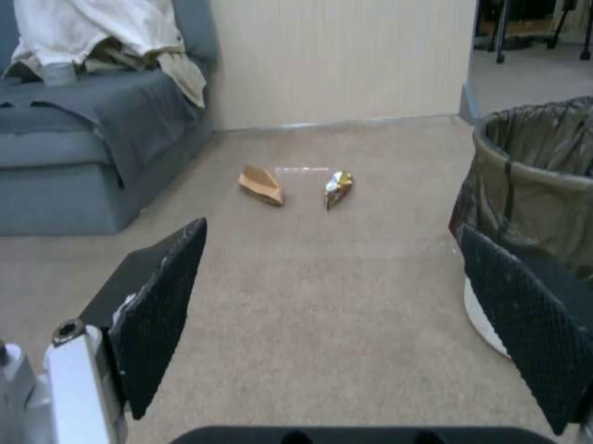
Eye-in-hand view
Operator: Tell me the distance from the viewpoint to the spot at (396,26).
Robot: roughly 130.3cm
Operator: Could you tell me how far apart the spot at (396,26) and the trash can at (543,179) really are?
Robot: roughly 112.9cm
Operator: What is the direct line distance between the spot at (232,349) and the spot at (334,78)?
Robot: roughly 113.2cm
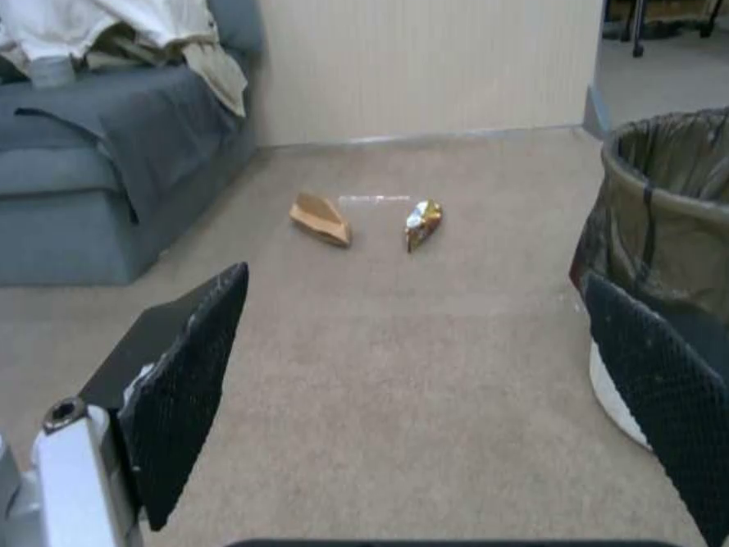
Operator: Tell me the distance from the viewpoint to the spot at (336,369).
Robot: roughly 63.9cm
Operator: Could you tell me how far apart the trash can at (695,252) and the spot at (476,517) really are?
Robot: roughly 28.9cm
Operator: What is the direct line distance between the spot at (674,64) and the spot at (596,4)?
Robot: roughly 110.0cm
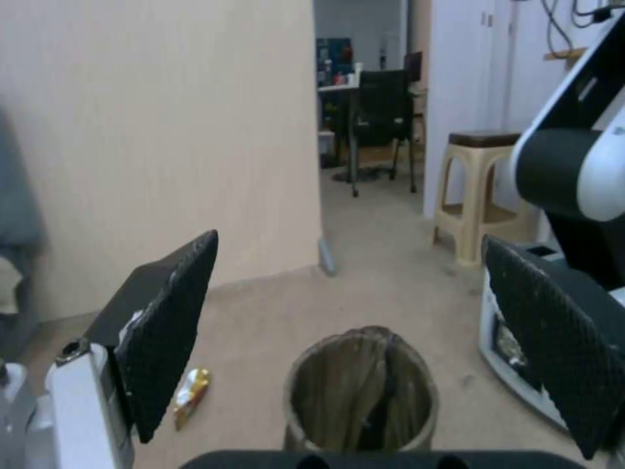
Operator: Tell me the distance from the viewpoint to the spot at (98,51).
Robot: roughly 119.1cm
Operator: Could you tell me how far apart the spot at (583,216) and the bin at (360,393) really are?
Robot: roughly 56.7cm
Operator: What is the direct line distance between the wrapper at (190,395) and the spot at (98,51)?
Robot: roughly 101.6cm
